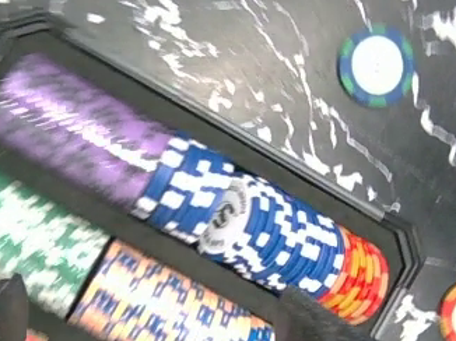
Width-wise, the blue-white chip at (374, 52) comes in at 3.9 cm.
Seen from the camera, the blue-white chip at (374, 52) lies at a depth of 30.9 cm.
